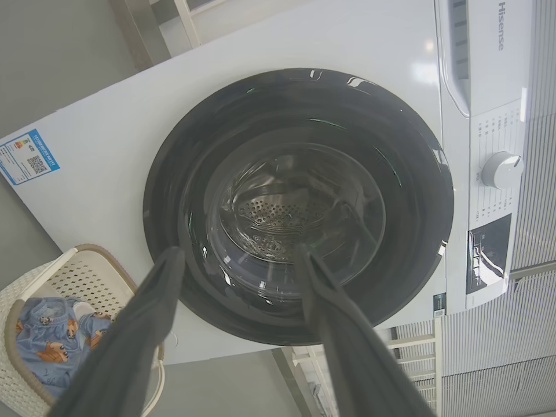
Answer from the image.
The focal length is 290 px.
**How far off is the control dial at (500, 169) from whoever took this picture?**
41.1 centimetres

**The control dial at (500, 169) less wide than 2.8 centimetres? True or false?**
false

